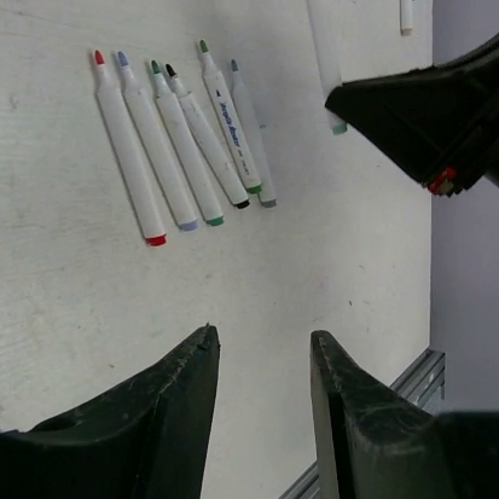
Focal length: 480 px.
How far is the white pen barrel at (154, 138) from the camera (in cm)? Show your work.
Real span ≈ 8.9 cm
Edge pixels: (134, 89), (191, 227)
Span in pixels = √((191 - 134)² + (227 - 89)²) = 149 px
Depth = focal length · real span / span in pixels = 480 · 8.9 / 149 = 28.7 cm
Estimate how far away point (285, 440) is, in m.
0.46
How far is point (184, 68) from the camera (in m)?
0.31
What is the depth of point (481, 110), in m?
0.27
